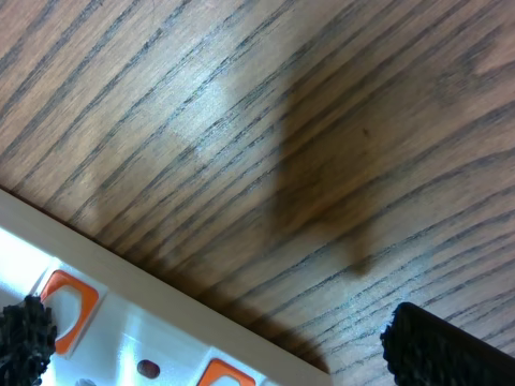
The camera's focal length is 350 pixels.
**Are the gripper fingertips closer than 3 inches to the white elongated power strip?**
Yep.

